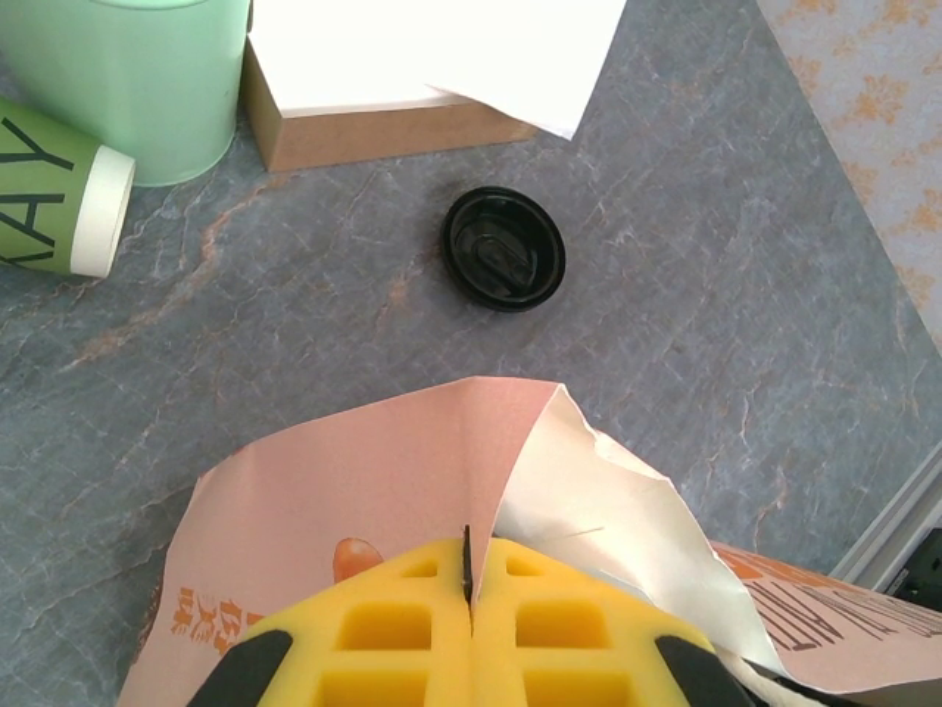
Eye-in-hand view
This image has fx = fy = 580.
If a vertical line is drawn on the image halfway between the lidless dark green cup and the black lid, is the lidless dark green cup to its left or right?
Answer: left
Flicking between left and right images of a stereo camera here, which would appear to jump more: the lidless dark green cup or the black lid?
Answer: the lidless dark green cup
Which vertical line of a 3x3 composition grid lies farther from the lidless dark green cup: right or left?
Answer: right
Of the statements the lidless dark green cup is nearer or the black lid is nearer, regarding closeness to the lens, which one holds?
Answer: the lidless dark green cup is nearer
